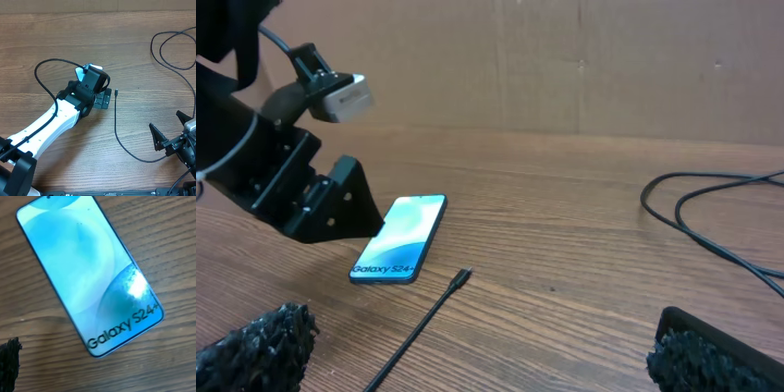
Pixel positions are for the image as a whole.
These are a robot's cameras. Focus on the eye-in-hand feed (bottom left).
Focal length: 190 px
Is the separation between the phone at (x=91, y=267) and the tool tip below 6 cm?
No
